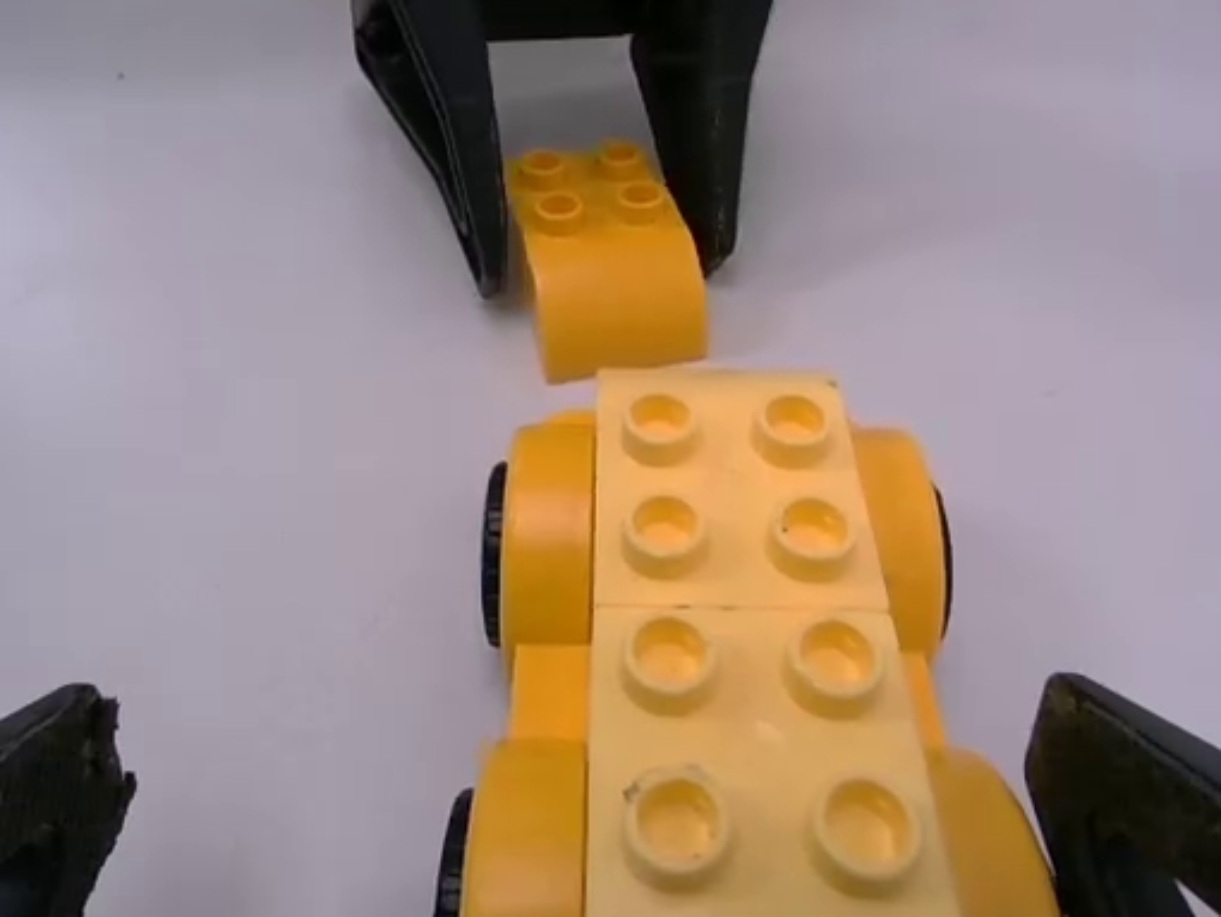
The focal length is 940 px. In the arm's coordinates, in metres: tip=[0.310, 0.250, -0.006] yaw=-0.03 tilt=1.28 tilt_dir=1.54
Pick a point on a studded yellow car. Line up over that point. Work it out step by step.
Studded yellow car: at (745, 750)
Where the gripper would land: (574, 733)
Gap right in the image: about 0.016 m
Gap up in the image: about -0.005 m
Image right, in the arm's axes = (cos(yaw), sin(yaw)) = (cos(-0.03), sin(-0.03)) = (1.000, -0.030)
Image up, in the arm's axes = (-sin(yaw), cos(yaw)) = (0.030, 1.000)
Move = gap right * image right + gap up * image up = 0.016 * (1.000, -0.030) + (-0.005) * (0.030, 1.000) = (0.016, -0.005) m
New position = tip + move = (0.310, 0.250) + (0.016, -0.005) = (0.326, 0.245) m
Length of the move = sqrt(0.016^2 + (-0.005)^2) = 0.017 m
Lined up before the move (within 0.02 m)? 0.017 < 0.02, so yes
